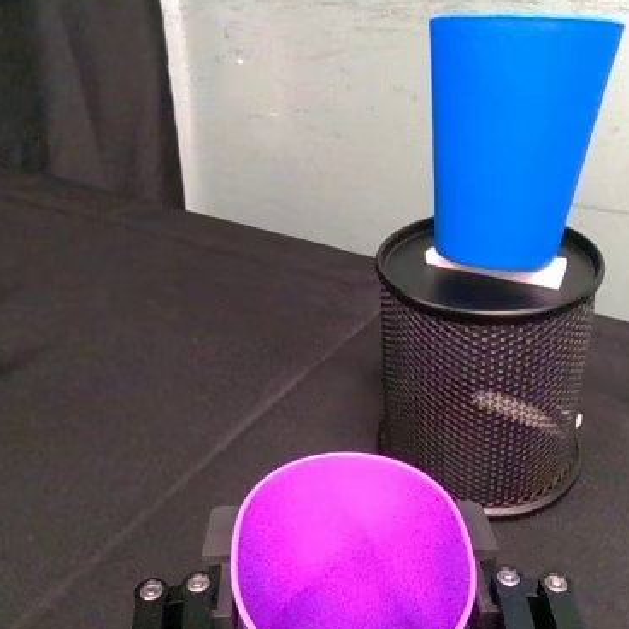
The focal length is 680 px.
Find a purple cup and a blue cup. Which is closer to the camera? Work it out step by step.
Purple cup: at (352, 546), depth ≈ 16.5 cm
Blue cup: at (520, 81), depth ≈ 20.4 cm
Compare the depths: 16.5 < 20.4
Closer to the camera: purple cup
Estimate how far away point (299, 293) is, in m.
0.450
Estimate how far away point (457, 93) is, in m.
0.218
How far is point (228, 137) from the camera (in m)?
0.910
